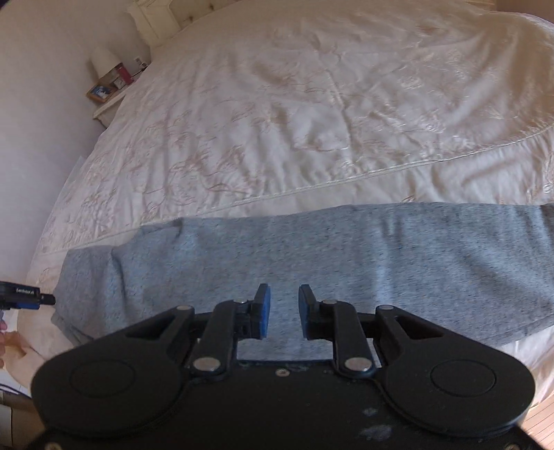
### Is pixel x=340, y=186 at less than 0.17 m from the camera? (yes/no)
No

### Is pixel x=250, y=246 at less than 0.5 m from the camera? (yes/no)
Yes

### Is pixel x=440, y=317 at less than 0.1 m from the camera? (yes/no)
No

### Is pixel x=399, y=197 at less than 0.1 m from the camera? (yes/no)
No

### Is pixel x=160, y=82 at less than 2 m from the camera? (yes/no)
Yes

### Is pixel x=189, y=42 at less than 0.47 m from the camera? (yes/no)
No

